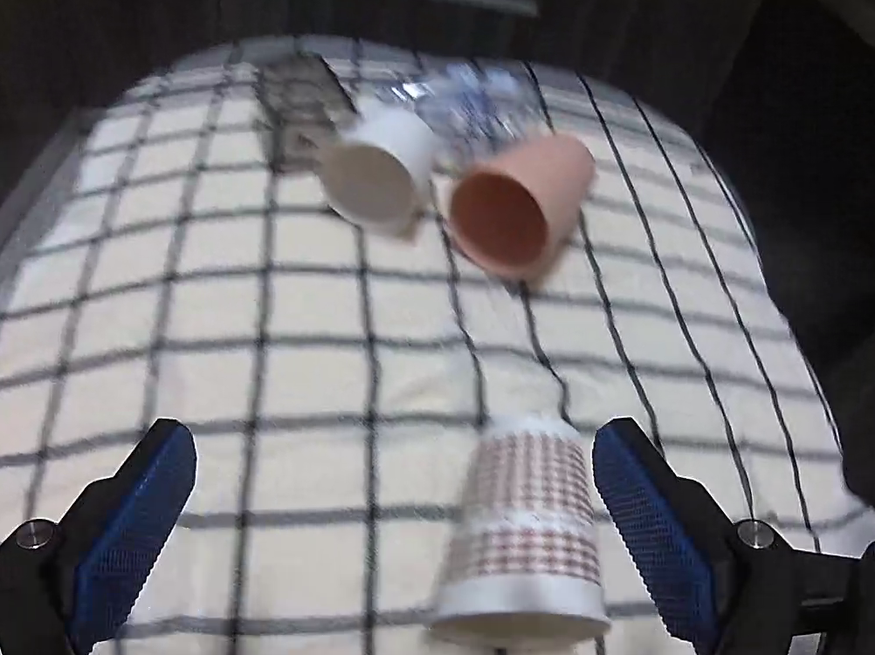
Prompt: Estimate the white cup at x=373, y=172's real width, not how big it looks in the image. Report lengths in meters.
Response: 0.064m.

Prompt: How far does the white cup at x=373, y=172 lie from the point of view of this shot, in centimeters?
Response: 32.8cm.

